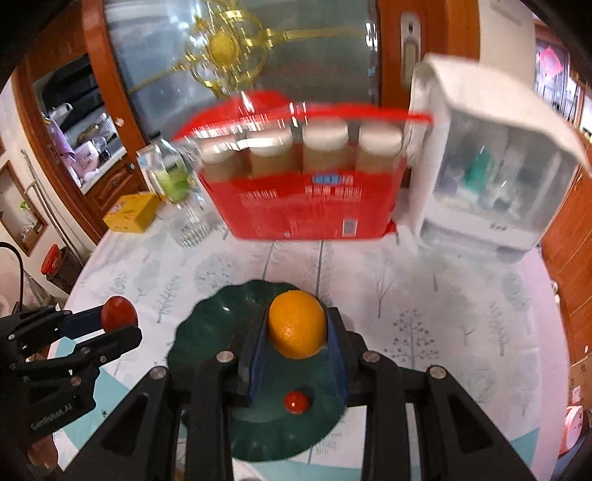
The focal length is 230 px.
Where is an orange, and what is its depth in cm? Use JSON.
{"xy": [298, 324], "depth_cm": 10.4}
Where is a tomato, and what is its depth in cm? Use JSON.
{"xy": [119, 313], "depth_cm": 12.1}
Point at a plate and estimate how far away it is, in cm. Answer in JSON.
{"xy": [207, 326], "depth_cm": 29.1}
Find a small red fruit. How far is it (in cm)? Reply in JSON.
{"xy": [296, 402], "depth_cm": 20.9}
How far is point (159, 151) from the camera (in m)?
0.393
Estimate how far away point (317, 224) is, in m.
0.340
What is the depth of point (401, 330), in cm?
26.9
